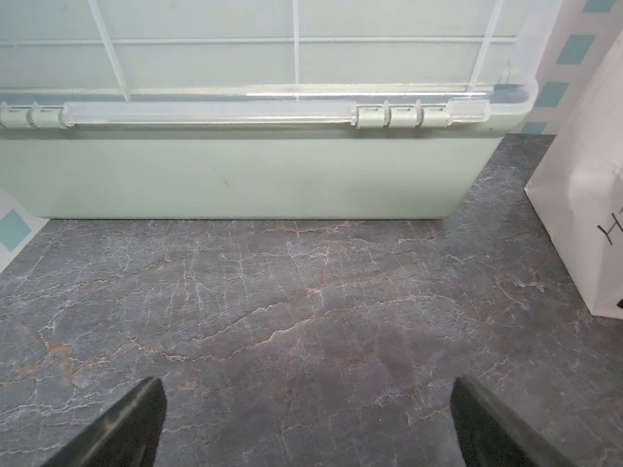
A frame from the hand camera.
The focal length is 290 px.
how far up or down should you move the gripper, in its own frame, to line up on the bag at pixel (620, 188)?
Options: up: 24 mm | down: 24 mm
up: 24 mm
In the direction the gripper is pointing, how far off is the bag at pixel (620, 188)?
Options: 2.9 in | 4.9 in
4.9 in
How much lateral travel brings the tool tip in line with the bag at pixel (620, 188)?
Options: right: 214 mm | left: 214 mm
right: 214 mm
